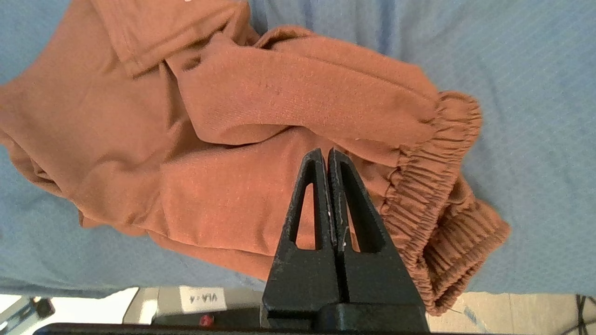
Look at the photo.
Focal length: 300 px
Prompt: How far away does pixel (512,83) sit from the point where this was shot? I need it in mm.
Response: 246 mm

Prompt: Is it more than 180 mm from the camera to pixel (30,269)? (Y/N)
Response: Y

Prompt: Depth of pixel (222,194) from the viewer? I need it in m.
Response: 0.250 m

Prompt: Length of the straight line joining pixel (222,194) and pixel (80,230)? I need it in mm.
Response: 210 mm

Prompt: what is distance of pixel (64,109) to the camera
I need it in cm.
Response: 30.3 cm

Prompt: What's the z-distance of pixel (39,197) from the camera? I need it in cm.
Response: 33.8 cm

